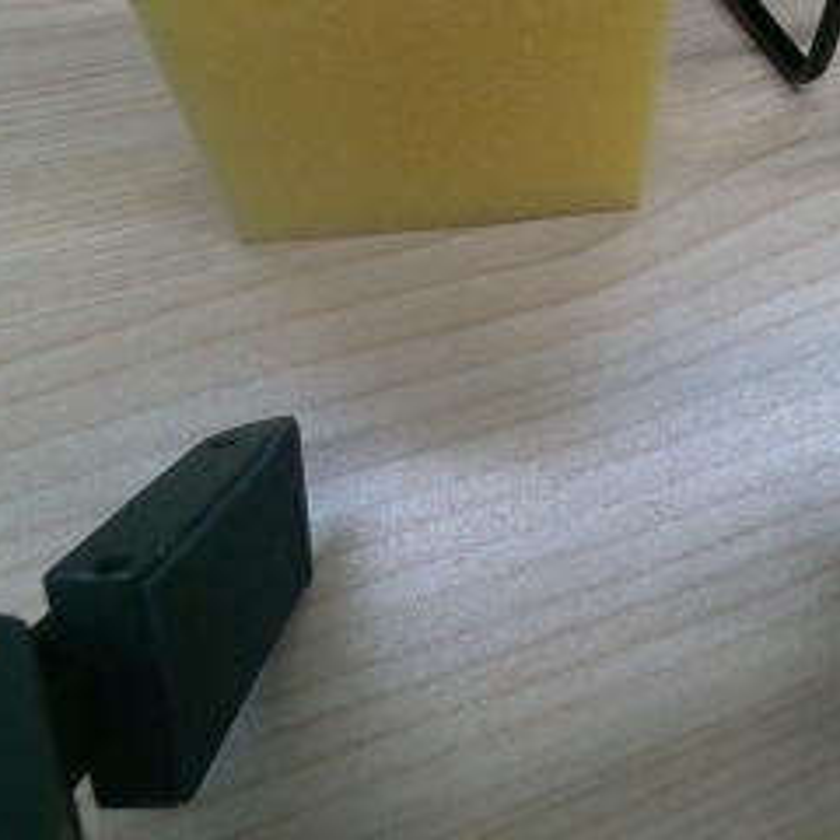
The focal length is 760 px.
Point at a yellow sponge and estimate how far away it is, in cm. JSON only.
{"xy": [390, 113], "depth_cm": 10.9}
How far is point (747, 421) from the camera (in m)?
0.114
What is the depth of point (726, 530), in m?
0.106
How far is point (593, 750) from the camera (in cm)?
9.3
